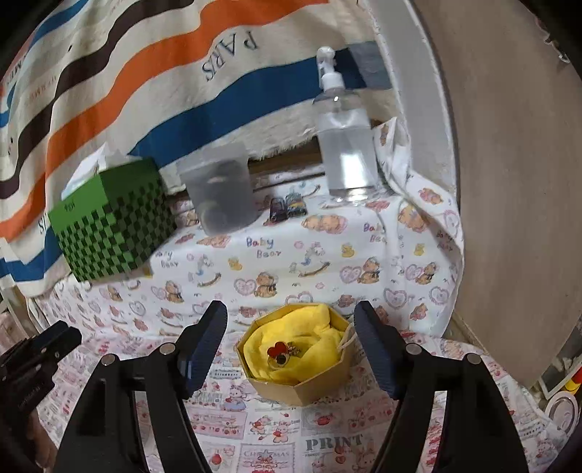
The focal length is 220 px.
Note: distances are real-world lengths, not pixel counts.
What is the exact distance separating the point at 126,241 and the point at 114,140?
239 millimetres

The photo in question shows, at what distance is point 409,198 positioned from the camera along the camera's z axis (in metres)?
0.231

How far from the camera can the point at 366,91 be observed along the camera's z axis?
223 millimetres

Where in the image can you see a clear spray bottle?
[346, 138]

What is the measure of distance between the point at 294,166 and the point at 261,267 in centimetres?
17.6

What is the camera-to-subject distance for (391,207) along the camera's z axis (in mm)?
231

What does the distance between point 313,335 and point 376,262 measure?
0.119m

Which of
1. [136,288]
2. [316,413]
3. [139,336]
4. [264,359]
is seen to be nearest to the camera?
[316,413]

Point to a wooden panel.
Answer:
[516, 181]

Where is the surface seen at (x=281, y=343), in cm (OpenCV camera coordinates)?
(-1.1, 11.5, 24.5)

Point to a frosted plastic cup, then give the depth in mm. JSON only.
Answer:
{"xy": [220, 189], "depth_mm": 245}

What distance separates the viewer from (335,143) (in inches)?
10.13

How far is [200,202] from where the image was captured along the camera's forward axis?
25.3 centimetres

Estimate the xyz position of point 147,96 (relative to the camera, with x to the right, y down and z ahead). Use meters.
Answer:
(-0.215, -0.222, 0.226)

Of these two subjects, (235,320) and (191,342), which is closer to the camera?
(191,342)

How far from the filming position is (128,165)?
23.1cm

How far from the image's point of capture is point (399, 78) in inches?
9.75

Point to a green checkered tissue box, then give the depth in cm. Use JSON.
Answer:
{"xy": [108, 226], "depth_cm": 20.6}

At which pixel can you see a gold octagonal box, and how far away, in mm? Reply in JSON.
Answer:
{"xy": [304, 387], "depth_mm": 170}

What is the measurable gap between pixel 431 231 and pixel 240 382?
0.301 metres

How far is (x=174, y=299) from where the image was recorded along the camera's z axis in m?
0.282

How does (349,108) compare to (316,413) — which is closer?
(316,413)
